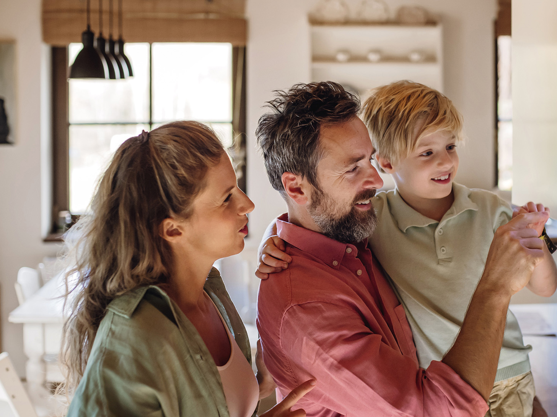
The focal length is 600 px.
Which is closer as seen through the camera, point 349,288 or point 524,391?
point 349,288

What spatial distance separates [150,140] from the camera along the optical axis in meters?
1.09

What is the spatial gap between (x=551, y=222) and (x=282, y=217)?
151 cm

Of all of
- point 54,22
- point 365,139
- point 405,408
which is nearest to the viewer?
point 405,408

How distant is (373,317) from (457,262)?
0.31m

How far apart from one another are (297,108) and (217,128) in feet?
0.59

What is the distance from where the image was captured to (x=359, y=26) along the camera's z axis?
3897 millimetres

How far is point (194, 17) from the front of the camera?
404 cm

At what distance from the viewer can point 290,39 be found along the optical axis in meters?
4.04

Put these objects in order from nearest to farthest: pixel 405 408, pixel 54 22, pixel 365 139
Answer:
pixel 405 408
pixel 365 139
pixel 54 22

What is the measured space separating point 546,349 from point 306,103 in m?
1.77

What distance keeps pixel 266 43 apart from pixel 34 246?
209cm

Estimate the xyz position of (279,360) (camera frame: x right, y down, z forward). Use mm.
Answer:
(2, 319, 1254)

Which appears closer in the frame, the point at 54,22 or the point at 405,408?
the point at 405,408

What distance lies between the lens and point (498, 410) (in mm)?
1428

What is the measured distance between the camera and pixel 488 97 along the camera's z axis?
4026 millimetres

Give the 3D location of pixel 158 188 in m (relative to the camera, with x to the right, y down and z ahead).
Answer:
(-0.21, -0.04, 1.07)

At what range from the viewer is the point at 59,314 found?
2.90 meters

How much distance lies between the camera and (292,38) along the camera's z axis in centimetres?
404

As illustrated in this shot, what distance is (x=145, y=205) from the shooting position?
41.7 inches

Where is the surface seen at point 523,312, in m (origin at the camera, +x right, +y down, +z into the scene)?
(1.22, 0.52, 2.90)

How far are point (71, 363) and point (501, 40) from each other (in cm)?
381

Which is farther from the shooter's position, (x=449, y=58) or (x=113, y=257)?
(x=449, y=58)
